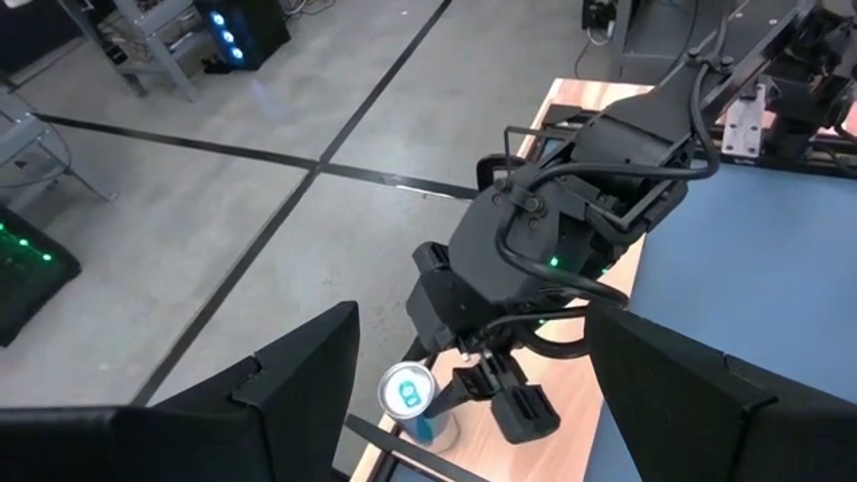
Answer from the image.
Question: What direction, left or right, puts the gripper in line with the blue-and-silver can? Tell me briefly.
Answer: Left, judging by the image.

Question: how much further does the gripper need to advance to be level with the blue-and-silver can
Measure in centimetres. Tell me briefly.
Answer: I'd say 22.5 cm.

Question: Along the gripper frame's vertical axis, how far is the blue-and-silver can from where the gripper points in centimetres? Tell me briefly.
Answer: Shift 19.8 cm down to line up.

